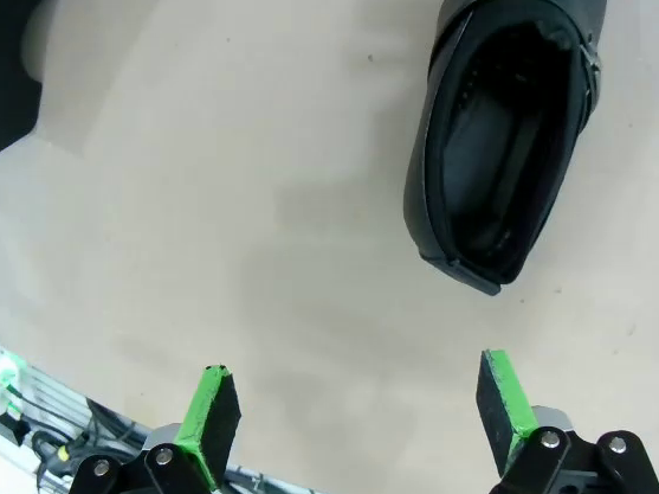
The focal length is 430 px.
Estimate how far from the lens the spot at (381, 350) is. (in centimeters) Digits only.
Answer: 31.0
Measure the spot at (73, 409) to the spot at (381, 350), straight line. (in centimeters) Digits only.
Answer: 65.7
For my depth test, please say which of the spot at (157, 44) and the spot at (136, 247) is the farther object.
Answer: spot at (136, 247)
Which is further off, the spot at (180, 357) or the spot at (133, 164)?
Answer: spot at (180, 357)
I need to know if the spot at (391, 315) is closer than 16 centimeters to the camera. Reply YES or NO.
Answer: NO
